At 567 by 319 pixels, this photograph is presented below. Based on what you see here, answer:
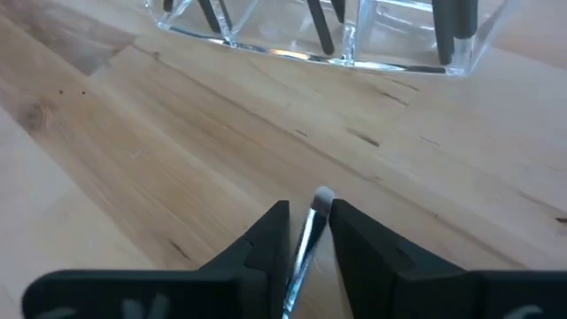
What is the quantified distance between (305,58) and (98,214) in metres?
0.109

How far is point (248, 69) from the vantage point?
0.438 feet

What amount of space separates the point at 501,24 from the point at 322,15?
82 mm

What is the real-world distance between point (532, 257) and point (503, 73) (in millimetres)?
74

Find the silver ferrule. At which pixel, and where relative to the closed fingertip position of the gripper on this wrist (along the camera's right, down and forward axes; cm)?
[311,224], offset (-0.1, 0.3, -1.1)

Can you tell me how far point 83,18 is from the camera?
16.8cm

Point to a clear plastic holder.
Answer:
(320, 35)

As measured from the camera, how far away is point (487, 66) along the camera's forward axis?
121mm

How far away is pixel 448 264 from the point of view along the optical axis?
0.062m

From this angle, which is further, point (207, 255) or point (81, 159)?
point (81, 159)

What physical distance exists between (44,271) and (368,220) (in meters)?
0.116

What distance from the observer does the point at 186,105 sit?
0.128 metres

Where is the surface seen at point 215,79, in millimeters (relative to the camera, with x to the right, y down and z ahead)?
(-32, -38, 134)

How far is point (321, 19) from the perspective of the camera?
13.1 cm

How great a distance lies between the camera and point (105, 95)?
0.137 meters

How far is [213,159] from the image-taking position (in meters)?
0.112

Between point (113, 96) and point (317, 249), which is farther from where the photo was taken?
point (113, 96)

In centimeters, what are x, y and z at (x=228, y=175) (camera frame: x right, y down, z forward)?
(-2.1, 0.6, 10.8)

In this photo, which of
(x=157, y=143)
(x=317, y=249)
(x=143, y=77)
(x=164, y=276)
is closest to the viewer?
(x=164, y=276)
